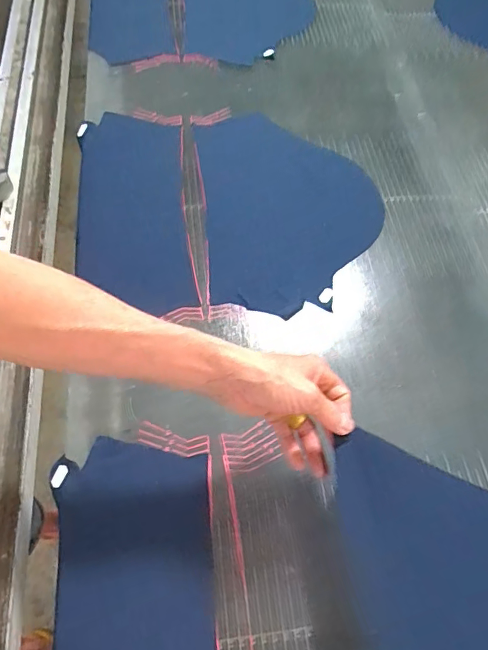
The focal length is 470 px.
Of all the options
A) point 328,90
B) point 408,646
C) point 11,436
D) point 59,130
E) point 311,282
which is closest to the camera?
point 408,646

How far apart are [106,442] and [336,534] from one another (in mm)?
247

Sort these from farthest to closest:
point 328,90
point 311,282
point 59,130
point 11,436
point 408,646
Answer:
point 328,90 → point 59,130 → point 311,282 → point 11,436 → point 408,646

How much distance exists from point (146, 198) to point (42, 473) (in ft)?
2.45

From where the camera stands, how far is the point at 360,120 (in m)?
0.75

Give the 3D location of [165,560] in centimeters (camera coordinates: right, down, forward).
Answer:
(-7.4, 22.3, 44.4)

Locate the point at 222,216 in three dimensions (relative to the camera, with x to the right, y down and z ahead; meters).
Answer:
(-0.029, -0.149, 0.646)

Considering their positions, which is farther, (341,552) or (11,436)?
(11,436)

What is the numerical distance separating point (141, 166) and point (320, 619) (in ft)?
2.06

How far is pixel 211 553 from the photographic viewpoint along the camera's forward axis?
0.45 metres

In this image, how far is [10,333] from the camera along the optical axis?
329mm

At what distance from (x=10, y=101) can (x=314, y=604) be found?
761 millimetres

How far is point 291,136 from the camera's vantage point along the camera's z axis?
0.70 meters

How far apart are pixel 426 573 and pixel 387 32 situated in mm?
868

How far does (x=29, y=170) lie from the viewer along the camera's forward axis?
2.083 ft

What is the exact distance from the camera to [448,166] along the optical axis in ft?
2.28

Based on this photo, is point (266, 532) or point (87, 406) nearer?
point (266, 532)

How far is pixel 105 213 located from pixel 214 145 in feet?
0.64

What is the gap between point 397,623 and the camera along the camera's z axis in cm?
42.6

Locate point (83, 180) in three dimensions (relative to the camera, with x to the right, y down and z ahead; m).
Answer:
(-0.244, -0.220, 0.713)

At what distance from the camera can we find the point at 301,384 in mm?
386

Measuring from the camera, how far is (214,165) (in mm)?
676
